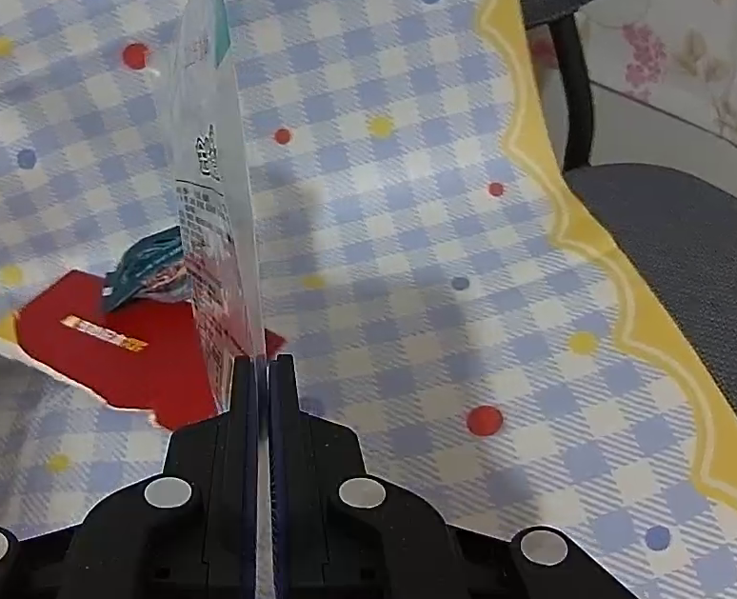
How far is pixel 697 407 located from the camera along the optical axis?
0.687 ft

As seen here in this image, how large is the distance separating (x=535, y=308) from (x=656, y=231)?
0.085 meters

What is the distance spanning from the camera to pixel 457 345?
0.259 m

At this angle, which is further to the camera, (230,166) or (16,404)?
(16,404)

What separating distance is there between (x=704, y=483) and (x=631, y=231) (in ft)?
0.471

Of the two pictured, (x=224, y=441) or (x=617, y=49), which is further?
(x=617, y=49)

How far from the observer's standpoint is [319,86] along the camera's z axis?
0.300m

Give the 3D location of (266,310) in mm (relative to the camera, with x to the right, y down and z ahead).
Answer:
(-50, 6, 287)

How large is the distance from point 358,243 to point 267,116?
0.280 feet

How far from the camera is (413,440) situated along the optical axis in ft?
0.742

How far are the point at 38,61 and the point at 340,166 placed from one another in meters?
0.177

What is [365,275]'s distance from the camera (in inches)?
11.77

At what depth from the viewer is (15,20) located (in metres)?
0.233

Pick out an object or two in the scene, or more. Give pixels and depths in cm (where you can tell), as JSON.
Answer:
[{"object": "clear plastic bag", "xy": [213, 173]}, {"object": "red wrapper", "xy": [118, 354], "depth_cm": 26.0}]

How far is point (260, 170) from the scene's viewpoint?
32.2cm

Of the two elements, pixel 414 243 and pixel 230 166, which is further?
pixel 414 243

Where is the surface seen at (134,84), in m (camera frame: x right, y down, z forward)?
(-0.120, -0.112, 0.273)

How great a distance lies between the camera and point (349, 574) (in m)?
0.072
